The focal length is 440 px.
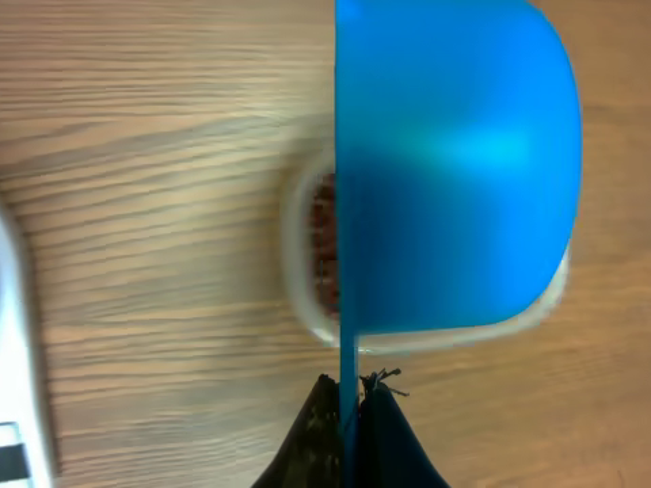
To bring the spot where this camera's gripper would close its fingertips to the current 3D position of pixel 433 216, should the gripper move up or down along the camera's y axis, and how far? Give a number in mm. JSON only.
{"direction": "up", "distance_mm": 39}

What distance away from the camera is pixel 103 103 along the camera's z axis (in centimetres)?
27.0

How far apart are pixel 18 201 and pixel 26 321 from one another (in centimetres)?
7.0

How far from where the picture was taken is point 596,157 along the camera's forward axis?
0.317 meters

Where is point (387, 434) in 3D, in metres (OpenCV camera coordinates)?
(0.010, 0.029, 0.067)

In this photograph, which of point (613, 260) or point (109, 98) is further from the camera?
point (613, 260)

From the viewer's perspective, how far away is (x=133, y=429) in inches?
11.59

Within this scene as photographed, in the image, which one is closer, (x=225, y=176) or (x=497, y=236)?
(x=497, y=236)

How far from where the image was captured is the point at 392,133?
0.077 metres

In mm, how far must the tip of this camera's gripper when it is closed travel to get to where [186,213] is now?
218

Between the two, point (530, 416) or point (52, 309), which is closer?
point (52, 309)

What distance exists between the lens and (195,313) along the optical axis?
29.2 centimetres

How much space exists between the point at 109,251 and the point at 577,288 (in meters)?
0.334

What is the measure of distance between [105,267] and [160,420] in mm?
106

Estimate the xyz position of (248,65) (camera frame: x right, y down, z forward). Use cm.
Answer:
(-4.7, -11.2, 27.9)

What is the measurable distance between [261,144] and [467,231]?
0.737 ft

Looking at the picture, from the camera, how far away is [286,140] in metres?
0.287

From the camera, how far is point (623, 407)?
34.8 centimetres

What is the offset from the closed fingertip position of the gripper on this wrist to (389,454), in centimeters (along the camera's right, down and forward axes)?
(0.1, -0.4, -3.3)

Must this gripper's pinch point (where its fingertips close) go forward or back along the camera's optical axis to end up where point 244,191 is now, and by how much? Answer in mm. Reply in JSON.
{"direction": "forward", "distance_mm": 193}

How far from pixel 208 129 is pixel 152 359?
151 millimetres

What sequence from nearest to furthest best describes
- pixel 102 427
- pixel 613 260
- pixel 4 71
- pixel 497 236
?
pixel 497 236 → pixel 4 71 → pixel 102 427 → pixel 613 260

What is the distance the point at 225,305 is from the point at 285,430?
9.8 cm

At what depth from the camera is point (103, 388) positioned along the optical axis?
0.289m

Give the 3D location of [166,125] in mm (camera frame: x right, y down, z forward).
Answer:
(-97, -73, 277)

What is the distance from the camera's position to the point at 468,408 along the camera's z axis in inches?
12.91

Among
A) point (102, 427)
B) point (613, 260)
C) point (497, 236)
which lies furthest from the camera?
point (613, 260)
